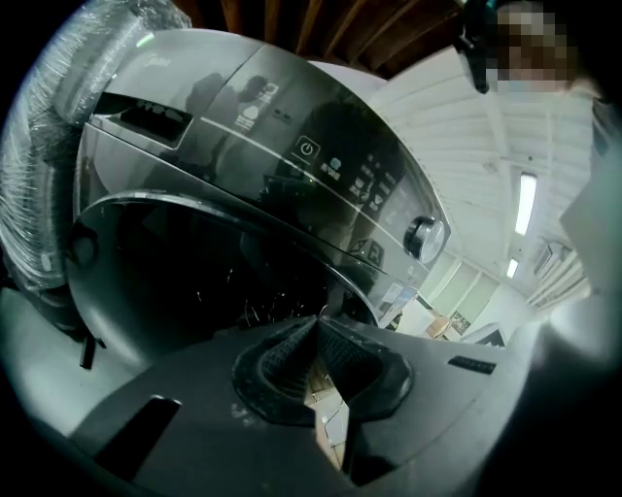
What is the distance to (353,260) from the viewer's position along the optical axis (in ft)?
0.499

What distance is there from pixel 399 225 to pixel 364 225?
5.2 cm

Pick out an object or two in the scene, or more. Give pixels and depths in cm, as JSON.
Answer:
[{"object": "knob", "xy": [426, 239], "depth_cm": 15.8}]

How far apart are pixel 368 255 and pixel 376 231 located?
0.092 ft

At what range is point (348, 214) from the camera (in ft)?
0.427

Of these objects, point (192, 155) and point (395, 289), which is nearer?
point (192, 155)

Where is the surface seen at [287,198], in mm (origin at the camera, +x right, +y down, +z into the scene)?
(-20, -38, 110)

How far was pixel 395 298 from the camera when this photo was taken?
0.213 m

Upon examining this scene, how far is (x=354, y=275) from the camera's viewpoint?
6.29 inches

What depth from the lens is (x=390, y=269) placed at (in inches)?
7.02

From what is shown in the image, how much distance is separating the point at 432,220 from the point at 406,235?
0.045 meters

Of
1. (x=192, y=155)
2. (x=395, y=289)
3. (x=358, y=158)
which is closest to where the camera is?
(x=192, y=155)

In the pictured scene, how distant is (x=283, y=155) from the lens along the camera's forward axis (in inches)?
3.84

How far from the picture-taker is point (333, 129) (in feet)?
0.323

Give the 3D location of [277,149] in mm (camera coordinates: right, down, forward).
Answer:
(-26, -73, 95)

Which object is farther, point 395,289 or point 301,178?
point 395,289

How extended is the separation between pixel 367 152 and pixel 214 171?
126mm

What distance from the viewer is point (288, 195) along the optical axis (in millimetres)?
109
